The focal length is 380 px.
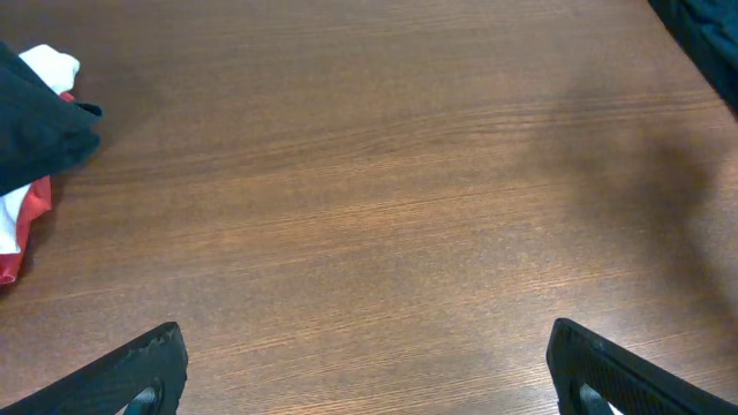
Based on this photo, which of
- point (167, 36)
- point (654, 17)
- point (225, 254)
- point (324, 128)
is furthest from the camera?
point (654, 17)

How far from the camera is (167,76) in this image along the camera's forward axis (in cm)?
42.6

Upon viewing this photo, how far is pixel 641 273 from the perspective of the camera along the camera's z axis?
0.359 metres

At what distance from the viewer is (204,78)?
0.428 m

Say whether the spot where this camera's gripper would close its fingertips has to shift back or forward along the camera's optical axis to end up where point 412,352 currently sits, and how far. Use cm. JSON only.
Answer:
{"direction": "forward", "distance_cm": 22.6}

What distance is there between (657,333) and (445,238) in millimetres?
209

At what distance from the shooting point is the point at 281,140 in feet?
1.311

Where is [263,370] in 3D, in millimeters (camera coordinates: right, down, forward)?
(-88, 135, 309)

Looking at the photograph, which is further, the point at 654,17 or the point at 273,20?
the point at 654,17

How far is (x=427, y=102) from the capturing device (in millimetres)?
429

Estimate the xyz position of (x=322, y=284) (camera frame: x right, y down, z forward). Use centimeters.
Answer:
(-4.3, 6.9, 34.0)

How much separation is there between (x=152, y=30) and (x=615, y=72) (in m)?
0.575

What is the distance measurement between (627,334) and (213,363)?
365 millimetres

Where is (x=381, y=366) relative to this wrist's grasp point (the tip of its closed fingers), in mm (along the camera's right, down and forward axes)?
(10, 99, 220)

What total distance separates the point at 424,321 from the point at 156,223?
0.878 feet

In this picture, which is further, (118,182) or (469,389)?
(118,182)

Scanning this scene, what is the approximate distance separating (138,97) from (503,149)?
0.407m

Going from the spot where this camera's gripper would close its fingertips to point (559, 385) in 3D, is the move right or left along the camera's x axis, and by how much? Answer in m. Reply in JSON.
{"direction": "right", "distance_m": 0.048}

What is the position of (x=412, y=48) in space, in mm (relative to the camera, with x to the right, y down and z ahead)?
(52, -197, 462)

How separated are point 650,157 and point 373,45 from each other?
13.60 inches

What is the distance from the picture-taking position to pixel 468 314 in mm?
336

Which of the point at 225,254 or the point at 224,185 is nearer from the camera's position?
the point at 225,254

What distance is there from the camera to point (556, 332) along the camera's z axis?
93 mm

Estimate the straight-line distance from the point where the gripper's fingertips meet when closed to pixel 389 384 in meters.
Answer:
0.243

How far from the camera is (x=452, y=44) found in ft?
1.539

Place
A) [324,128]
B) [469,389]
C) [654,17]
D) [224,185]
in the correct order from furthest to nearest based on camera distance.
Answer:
[654,17], [324,128], [224,185], [469,389]

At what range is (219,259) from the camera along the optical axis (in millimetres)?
344
